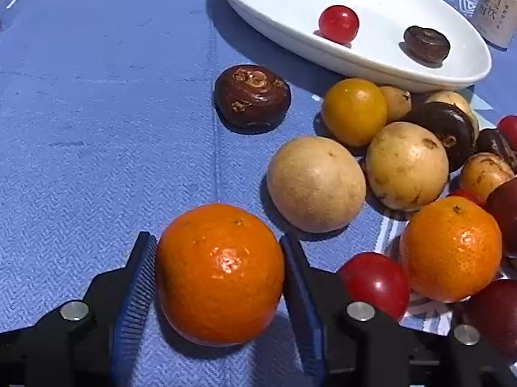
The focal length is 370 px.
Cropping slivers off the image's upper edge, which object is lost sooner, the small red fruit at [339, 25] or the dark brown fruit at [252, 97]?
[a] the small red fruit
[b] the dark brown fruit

[a]

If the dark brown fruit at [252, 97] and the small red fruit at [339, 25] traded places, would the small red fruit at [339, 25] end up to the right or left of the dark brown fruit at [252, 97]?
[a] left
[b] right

[a]

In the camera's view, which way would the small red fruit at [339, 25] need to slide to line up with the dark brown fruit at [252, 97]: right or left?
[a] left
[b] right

[a]

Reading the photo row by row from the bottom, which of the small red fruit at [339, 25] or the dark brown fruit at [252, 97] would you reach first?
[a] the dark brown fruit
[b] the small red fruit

[a]

